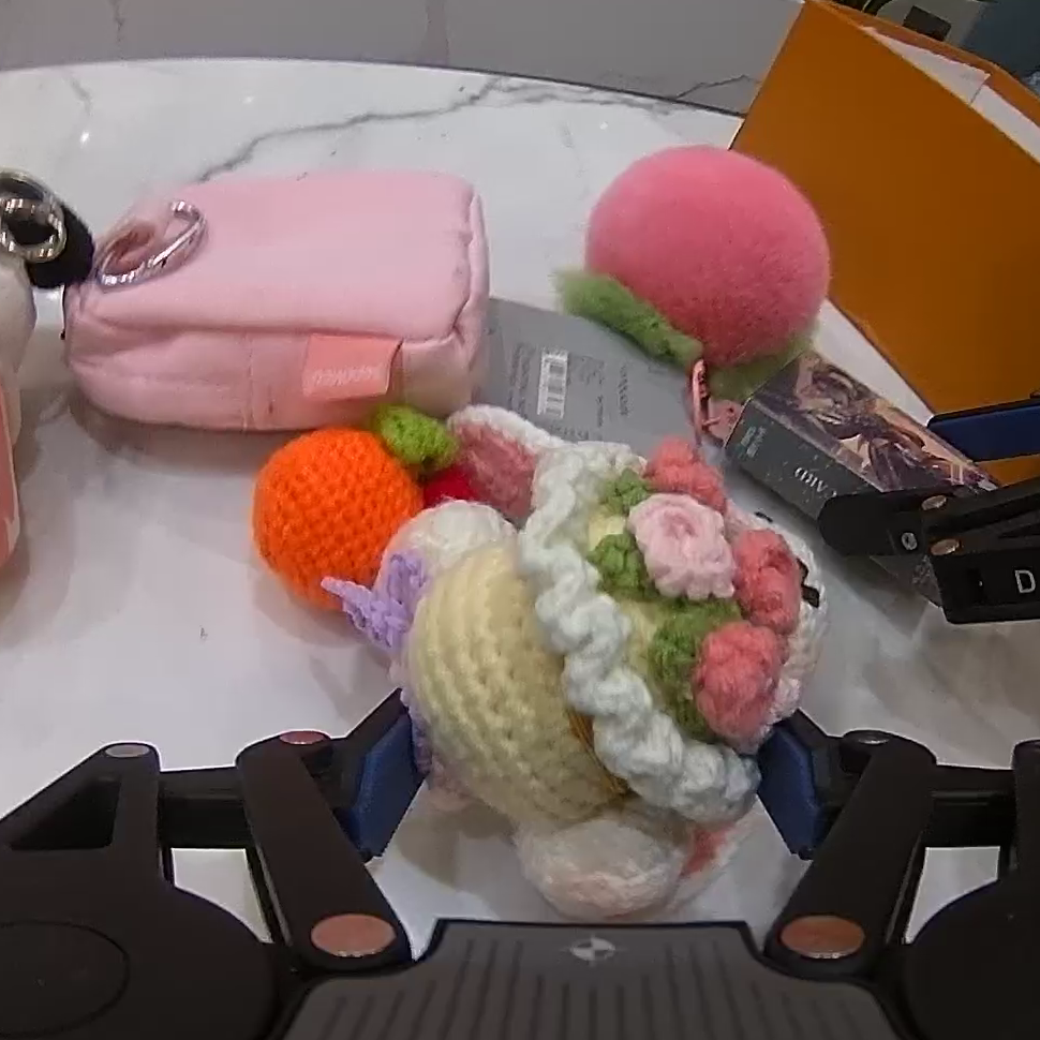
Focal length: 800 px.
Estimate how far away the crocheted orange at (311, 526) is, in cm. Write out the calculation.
True span ~ 3.8 cm
Edge pixels: (268, 570), (388, 450)
Span in pixels = sqrt((388 - 268)**2 + (570 - 450)**2) = 170 px
Distance from the camera = focal length * true span / span in pixels = 800 * 3.8 / 170 = 17.9 cm
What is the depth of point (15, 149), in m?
0.257
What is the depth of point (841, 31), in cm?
30.4
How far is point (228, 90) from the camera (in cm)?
32.5
